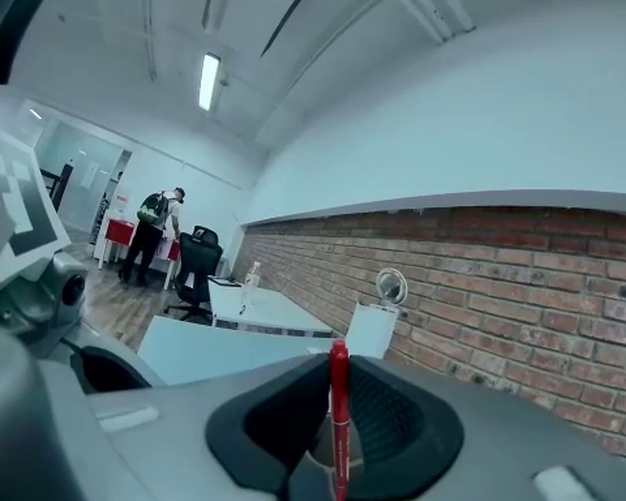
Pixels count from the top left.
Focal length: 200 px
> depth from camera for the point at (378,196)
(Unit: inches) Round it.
34 inches
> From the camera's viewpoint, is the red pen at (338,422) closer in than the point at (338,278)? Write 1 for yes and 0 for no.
1
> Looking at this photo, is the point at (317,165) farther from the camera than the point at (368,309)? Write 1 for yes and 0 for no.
1
